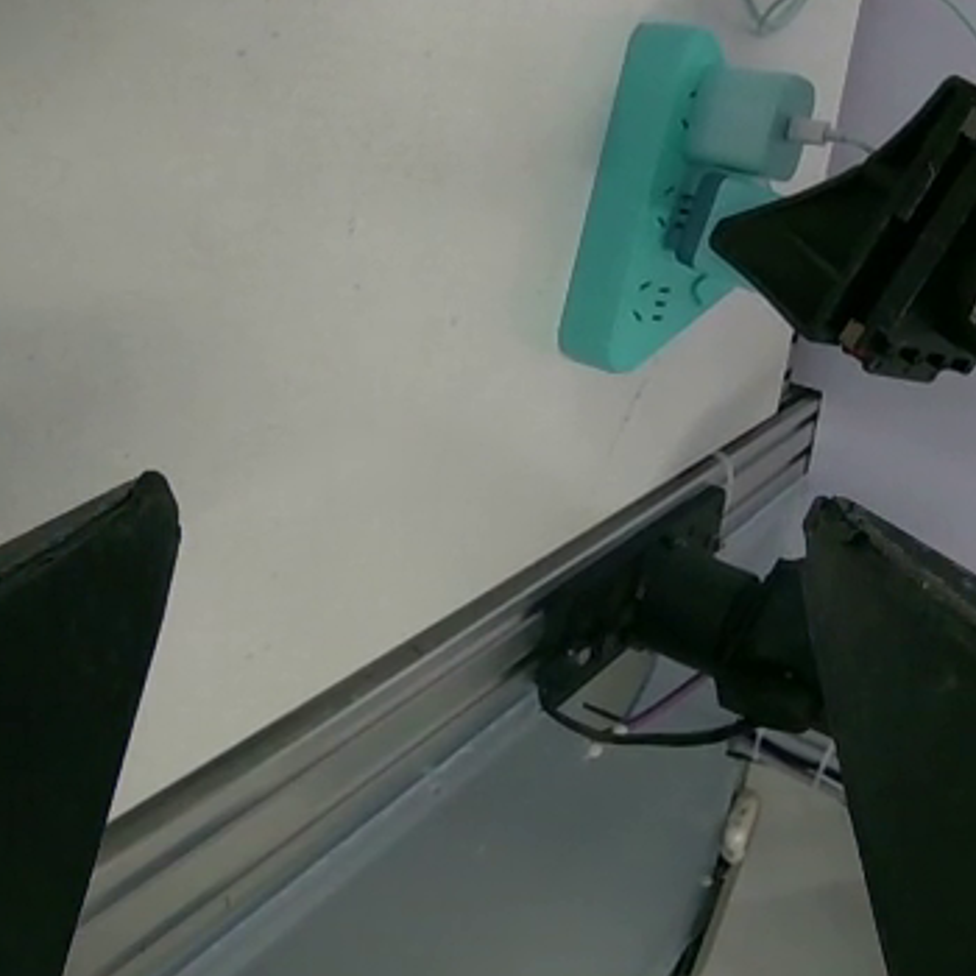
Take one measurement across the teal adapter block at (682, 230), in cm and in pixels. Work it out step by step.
True span ≈ 13.0 cm
Edge pixels: (653, 352), (724, 60)
Apparent span = √((724 − 653)² + (352 − 60)²) = 301 px
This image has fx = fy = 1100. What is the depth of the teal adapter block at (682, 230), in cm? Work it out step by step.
Distance from the camera = focal length × true span / apparent span = 1100 × 13.0 / 301 = 47.5 cm
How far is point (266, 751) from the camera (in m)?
0.393
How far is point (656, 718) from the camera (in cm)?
72.6
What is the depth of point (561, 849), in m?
0.672
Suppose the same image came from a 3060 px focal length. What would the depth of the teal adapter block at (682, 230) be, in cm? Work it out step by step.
Distance from the camera = focal length × true span / apparent span = 3060 × 13.0 / 301 = 132.2 cm
